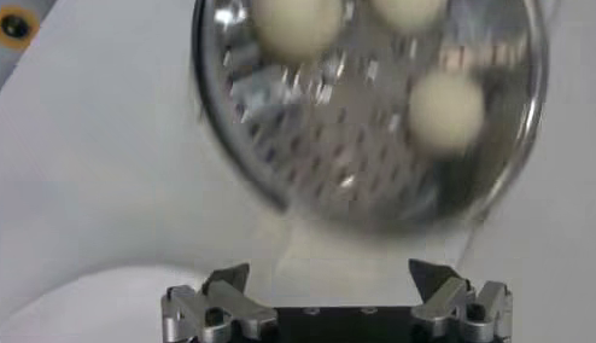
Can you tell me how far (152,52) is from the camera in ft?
1.432

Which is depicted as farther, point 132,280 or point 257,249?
point 257,249

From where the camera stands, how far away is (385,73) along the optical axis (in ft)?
1.196

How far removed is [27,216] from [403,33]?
1.322ft

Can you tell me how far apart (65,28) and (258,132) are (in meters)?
0.248

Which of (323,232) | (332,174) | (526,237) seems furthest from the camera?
(526,237)

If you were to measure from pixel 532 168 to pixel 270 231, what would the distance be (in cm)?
39.1

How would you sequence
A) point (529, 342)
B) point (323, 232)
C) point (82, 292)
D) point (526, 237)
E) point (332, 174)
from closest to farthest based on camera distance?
point (323, 232) < point (332, 174) < point (82, 292) < point (529, 342) < point (526, 237)

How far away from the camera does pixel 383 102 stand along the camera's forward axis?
1.193 ft

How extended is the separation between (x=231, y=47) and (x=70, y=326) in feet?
1.032

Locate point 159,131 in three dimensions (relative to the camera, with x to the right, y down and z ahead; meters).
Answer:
(-0.150, -0.044, 0.438)

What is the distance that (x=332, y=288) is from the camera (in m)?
0.504

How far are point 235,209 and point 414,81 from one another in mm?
241

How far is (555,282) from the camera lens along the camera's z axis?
0.474m

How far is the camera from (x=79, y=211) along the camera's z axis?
0.409 metres

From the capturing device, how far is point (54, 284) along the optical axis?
400 millimetres

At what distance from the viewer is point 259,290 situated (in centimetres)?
47.2

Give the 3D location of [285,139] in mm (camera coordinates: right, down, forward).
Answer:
(-10, -26, 329)

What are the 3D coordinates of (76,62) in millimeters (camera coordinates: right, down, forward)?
(-224, -111, 411)

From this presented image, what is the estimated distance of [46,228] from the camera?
398 millimetres

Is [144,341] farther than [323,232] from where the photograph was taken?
Yes

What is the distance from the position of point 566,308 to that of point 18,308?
60.4 centimetres

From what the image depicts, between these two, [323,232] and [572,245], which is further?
[572,245]
